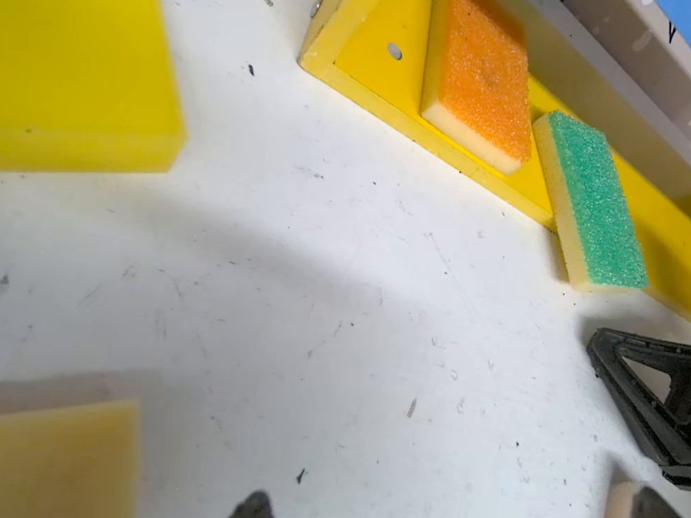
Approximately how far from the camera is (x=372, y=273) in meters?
0.22

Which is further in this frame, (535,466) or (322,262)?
(535,466)

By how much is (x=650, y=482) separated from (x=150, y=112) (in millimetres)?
332

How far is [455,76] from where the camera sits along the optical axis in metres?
0.25

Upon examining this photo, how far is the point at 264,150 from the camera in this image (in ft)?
0.69

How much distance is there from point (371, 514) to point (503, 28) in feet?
0.90

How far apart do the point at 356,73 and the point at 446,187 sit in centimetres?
7.6

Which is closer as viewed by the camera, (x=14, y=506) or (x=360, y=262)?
(x=14, y=506)

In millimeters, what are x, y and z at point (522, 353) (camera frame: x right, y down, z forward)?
(101, 50, 252)

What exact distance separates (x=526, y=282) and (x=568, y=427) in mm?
82

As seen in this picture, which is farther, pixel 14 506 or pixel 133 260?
pixel 133 260

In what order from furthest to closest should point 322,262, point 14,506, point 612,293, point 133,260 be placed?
point 612,293 → point 322,262 → point 133,260 → point 14,506

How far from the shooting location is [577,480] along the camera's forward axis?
9.50 inches

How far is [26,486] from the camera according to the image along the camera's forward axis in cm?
12.6

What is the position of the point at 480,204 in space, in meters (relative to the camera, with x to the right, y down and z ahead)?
(0.083, -0.031, 0.274)

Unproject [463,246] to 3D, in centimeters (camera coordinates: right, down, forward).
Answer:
(6.7, -0.7, 25.4)

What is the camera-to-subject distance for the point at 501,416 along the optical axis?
22.9 centimetres

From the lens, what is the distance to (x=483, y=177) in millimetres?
273

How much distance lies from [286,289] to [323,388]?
0.127 feet

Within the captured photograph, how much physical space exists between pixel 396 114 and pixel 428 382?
13.0 centimetres

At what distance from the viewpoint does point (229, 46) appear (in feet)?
0.72

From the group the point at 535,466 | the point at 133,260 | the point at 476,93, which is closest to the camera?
the point at 133,260

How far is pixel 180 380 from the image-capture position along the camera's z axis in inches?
6.60
